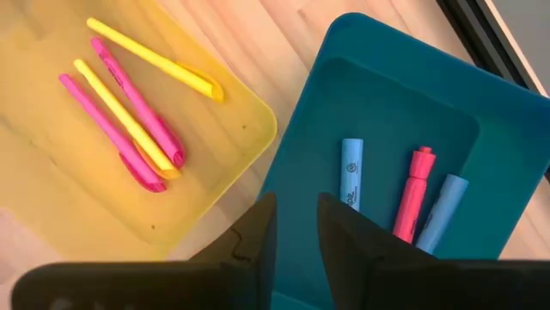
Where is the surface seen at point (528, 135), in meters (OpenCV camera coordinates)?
(0.194, -0.016, 0.210)

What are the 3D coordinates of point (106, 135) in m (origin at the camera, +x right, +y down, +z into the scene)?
(-0.158, -0.020, 0.263)

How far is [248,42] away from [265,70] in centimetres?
2.9

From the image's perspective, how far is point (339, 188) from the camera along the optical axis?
26.8 cm

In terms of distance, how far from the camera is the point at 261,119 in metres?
0.261

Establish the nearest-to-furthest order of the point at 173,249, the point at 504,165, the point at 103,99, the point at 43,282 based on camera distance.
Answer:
the point at 43,282, the point at 504,165, the point at 103,99, the point at 173,249

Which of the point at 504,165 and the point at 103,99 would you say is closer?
the point at 504,165

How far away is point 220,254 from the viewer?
0.060 metres

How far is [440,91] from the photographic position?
247 mm

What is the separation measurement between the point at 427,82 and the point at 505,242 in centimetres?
13.9

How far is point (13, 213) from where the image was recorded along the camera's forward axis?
0.271m

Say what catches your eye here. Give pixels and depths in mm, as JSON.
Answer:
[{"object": "yellow bin", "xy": [51, 198], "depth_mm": 269}, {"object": "blue bin", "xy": [377, 95], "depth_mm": 259}]

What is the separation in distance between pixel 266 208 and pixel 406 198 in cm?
21.2

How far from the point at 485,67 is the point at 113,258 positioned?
0.401 m

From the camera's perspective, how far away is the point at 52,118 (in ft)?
0.856

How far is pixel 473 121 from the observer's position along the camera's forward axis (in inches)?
10.16

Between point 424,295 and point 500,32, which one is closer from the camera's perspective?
point 424,295

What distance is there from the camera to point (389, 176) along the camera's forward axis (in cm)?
26.6
